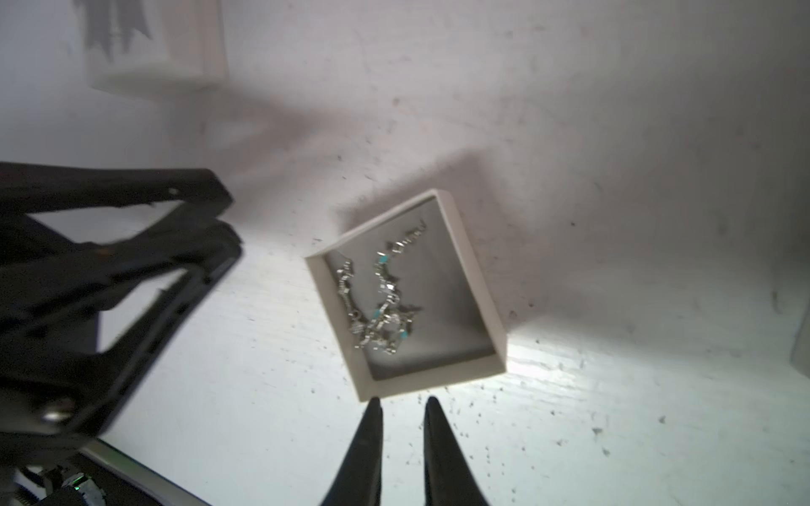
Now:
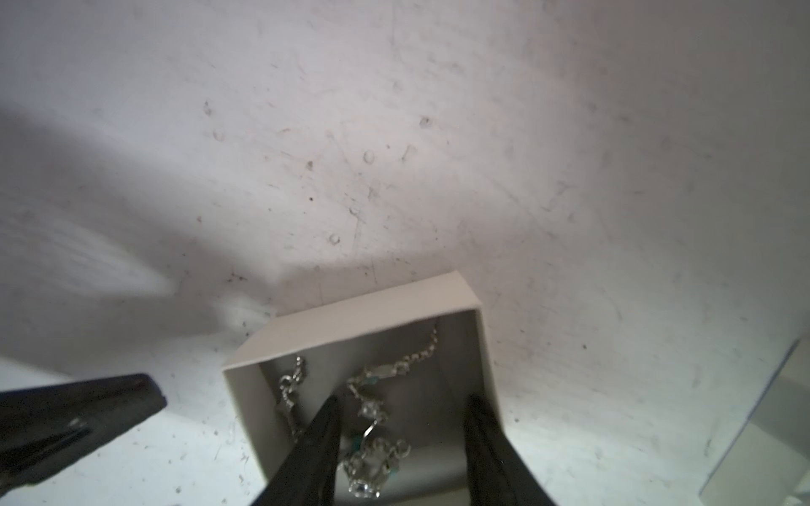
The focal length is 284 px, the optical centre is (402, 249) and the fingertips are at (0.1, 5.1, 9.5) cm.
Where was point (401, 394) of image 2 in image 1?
[410, 279]
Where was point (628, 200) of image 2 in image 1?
[565, 86]
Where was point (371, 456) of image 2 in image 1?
[390, 324]
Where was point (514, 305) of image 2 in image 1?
[496, 206]
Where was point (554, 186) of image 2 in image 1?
[499, 103]
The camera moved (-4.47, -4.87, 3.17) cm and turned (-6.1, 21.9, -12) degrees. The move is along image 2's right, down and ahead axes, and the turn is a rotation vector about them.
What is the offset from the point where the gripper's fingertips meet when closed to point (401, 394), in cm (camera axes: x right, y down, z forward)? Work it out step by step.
Match in image 1: (410, 279)
Lens distortion: small
With the camera's turn undone = (410, 279) rotated by (6.1, -21.9, 12) degrees = (294, 239)
Parallax in y = 239 - 394 = -155 px
Pixels from centre = 239 - 249 = -10 px
Depth = (focal length · move down - pixels from centre · move ahead) / parallax = (284 · (-4.87) - (-10) · 3.17) / (-155) = (-1383.08 - (-31.7)) / (-155) = -1351.38 / (-155) = 8.7 cm
Right of the camera ≈ 0.0 cm
Down from the camera ≈ 4.1 cm
From the fingertips = (right, down, depth) - fingertips = (0.0, 4.1, 8.7) - (0.1, 5.1, 9.5) = (-0.1, -1.0, -0.8) cm
Between the fingers? maybe
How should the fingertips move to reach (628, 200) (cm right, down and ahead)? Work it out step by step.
Match in image 1: (565, 86)
Lens distortion: small
With the camera's turn undone = (565, 86) rotated by (6.1, -21.9, 12) degrees = (476, 96)
Parallax in x = 476 - 628 = -152 px
Pixels from centre = 476 - 402 = 74 px
Depth = (focal length · move right - pixels from centre · move ahead) / parallax = (284 · (-4.47) - 74 · 3.17) / (-152) = (-1269.48 - 234.58) / (-152) = -1504.06 / (-152) = 9.9 cm
Right of the camera = (x - centre x) · depth / focal length = (628 - 402) · 9.9 / 284 = 7.9 cm
Down from the camera = (y - centre y) · depth / focal length = (200 - 249) · 9.9 / 284 = -1.7 cm
From the fingertips = (right, down, depth) - fingertips = (7.9, -1.7, 9.9) - (0.1, 5.1, 9.5) = (7.8, -6.8, 0.4) cm
Between the fingers? no
